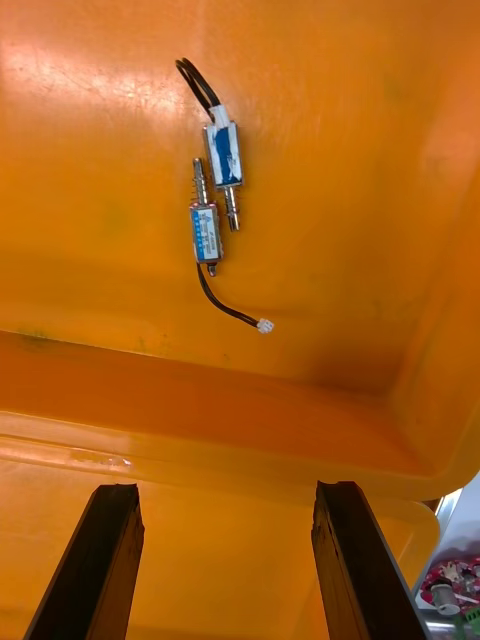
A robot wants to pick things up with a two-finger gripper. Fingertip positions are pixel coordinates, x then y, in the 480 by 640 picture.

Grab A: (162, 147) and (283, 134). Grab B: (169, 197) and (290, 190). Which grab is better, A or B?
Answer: A

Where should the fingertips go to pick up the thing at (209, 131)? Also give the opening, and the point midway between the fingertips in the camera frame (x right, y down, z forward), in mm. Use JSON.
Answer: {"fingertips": [[196, 170], [257, 151]], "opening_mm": 33, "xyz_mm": [-2, -76, 199]}

